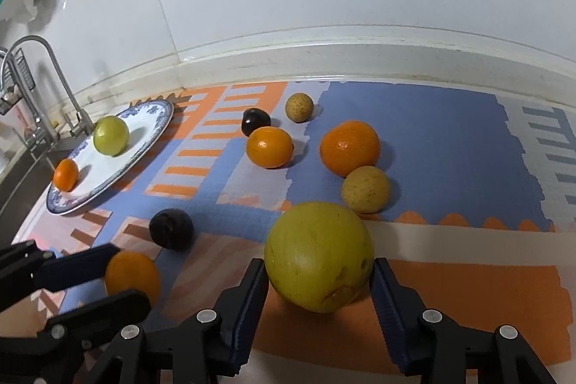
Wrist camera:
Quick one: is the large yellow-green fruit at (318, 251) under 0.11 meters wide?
Yep.
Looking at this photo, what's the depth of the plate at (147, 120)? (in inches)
12.0 inches.
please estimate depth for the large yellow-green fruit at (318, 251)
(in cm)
10.0 centimeters.
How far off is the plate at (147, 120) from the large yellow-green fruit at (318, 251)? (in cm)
33.0 centimeters.
